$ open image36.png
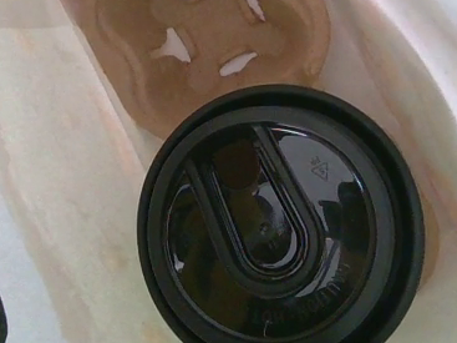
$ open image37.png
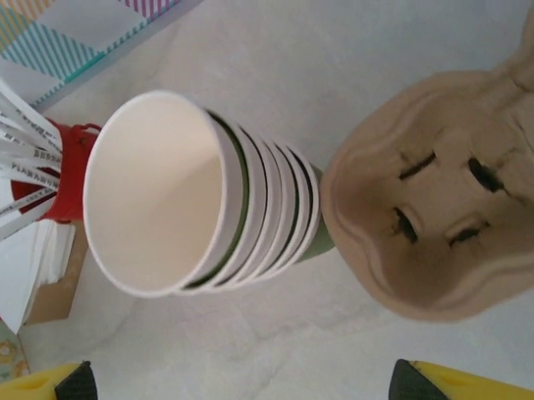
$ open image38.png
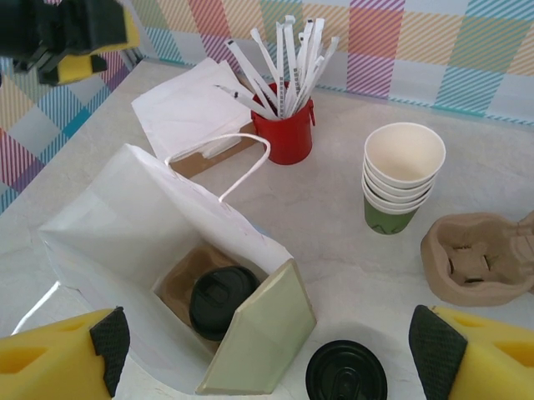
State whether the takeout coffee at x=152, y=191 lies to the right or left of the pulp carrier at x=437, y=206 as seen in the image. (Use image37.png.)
left
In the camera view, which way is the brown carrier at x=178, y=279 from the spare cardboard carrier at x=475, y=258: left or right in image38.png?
left
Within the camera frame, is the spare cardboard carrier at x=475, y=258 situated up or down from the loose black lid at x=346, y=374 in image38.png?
up
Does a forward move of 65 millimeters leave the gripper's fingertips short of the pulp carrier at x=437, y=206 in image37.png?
yes
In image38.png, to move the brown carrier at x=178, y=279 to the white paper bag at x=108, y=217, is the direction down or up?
up
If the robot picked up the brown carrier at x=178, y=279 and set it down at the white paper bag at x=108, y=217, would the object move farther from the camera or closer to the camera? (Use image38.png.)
closer
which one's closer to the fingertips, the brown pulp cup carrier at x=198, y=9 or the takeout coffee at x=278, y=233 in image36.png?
the takeout coffee
